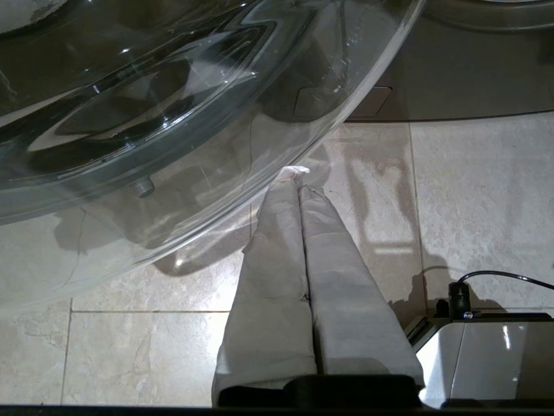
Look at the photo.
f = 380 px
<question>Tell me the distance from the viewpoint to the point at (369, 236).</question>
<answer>In camera coordinates, the point at (369, 236) has a depth of 775 mm.</answer>
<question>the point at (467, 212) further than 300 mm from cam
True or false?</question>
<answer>True.</answer>
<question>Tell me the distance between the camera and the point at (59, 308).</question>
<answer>The point at (59, 308) is at a depth of 728 mm.</answer>
